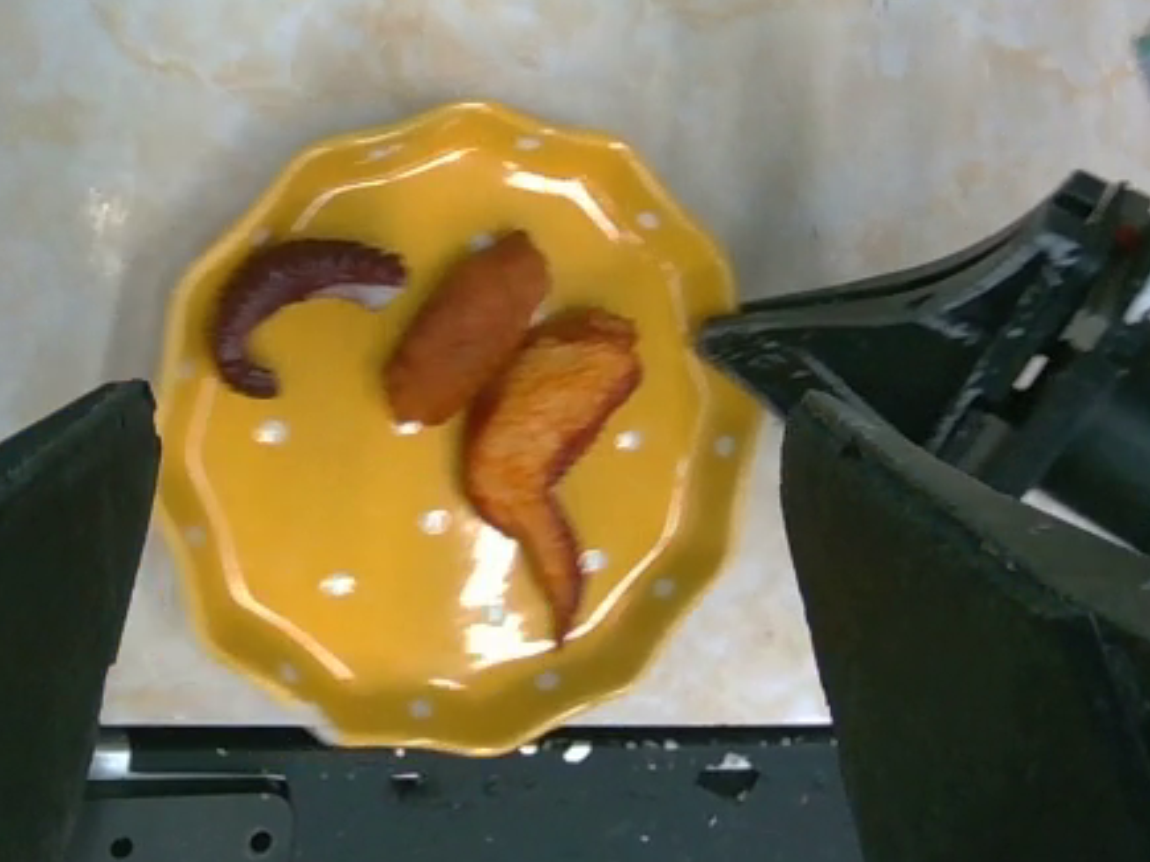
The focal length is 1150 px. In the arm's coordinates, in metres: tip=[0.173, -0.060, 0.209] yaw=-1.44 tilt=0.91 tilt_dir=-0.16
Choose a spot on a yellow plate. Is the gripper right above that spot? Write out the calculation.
Yellow plate: at (366, 601)
Where the gripper would land: (233, 336)
Gap right in the image ≈ 0.043 m
Gap up in the image ≈ -0.082 m
Image right, in the arm's axes = (cos(yaw), sin(yaw)) = (cos(-1.44), sin(-1.44)) = (0.130, -0.991)
Image up, in the arm's axes = (-sin(yaw), cos(yaw)) = (0.991, 0.130)
Move = gap right × image right + gap up × image up = 0.043 × (0.130, -0.991) + (-0.082) × (0.991, 0.130) = (-0.076, -0.053) m
Goal = tip + move = (0.173, -0.060) + (-0.076, -0.053) = (0.097, -0.113) m
Length of the move = √((-0.076)² + (-0.053)²) = 0.093 m
Lined up (within 0.02 m)? 0.093 ≥ 0.02, so no
